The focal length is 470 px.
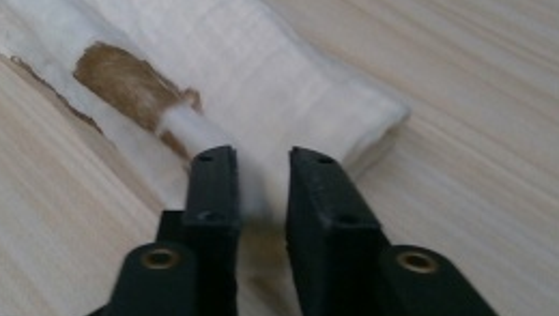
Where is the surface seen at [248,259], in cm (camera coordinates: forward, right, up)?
(10.7, -0.7, -2.3)

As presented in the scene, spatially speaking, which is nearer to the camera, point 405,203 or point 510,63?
point 405,203

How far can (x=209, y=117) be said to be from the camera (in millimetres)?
120

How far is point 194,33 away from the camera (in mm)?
139

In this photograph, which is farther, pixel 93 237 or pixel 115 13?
pixel 115 13

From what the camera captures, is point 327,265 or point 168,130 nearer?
point 327,265

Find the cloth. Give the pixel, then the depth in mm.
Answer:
(211, 11), 143 mm

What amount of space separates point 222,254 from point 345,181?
0.027 m

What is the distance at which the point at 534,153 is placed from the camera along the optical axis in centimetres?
15.1

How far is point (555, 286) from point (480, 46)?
0.273 feet

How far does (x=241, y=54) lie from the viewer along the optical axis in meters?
0.131

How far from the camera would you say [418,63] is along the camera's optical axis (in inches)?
6.57

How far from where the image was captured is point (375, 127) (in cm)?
11.2

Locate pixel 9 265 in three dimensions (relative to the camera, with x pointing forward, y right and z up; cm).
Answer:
(12.0, -7.4, -3.0)

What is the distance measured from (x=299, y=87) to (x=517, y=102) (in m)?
0.081

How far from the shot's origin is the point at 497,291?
0.422 feet

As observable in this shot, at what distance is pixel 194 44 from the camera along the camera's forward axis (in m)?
0.136

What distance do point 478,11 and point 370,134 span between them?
99mm
